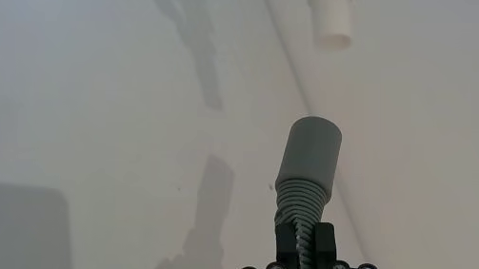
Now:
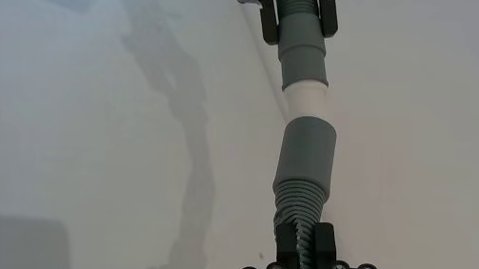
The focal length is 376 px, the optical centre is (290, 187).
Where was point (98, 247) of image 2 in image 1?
[116, 162]
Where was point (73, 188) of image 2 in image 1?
[89, 102]
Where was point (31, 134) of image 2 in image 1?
[44, 45]
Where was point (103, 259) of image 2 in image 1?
[121, 173]
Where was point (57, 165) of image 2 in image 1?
[72, 78]
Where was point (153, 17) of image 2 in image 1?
out of view
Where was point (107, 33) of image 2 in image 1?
out of view
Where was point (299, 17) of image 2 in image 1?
out of view
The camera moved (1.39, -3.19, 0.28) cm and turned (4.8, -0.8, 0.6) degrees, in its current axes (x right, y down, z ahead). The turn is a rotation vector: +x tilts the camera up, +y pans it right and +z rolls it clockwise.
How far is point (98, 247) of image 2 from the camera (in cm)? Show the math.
In image 1: (116, 162)
Lens distortion: small
With the camera's turn undone = (116, 162) rotated by (-4.8, 0.8, -0.6) degrees = (123, 195)
Shift in y = 195 - 247 = -52 px
Pixels from centre = 195 - 187 = 8 px
Depth = (focal length * move down - pixels from centre * move ahead) / shift = (376 * (-3.19) - 8 * 0.28) / (-52) = (-1199.44 - 2.24) / (-52) = -1201.68 / (-52) = 23.1 cm
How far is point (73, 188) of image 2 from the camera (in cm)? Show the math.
In image 1: (89, 102)
Lens distortion: small
With the camera's turn undone = (89, 102) rotated by (-4.8, 0.8, -0.6) degrees = (98, 137)
Shift in y = 137 - 188 = -51 px
Pixels from centre = 137 - 187 = -50 px
Depth = (focal length * move down - pixels from centre * move ahead) / shift = (376 * (-3.19) - (-50) * 0.28) / (-51) = (-1199.44 - (-14)) / (-51) = -1185.44 / (-51) = 23.2 cm
